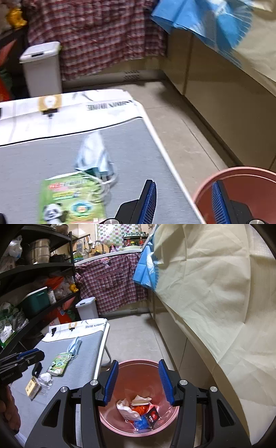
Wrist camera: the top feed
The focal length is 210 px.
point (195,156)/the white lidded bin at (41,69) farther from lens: white lidded bin at (41,69)
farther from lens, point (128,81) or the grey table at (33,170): point (128,81)
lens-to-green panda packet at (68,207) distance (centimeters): 25
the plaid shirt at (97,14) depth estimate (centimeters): 105
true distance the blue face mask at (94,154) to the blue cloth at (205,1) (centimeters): 59
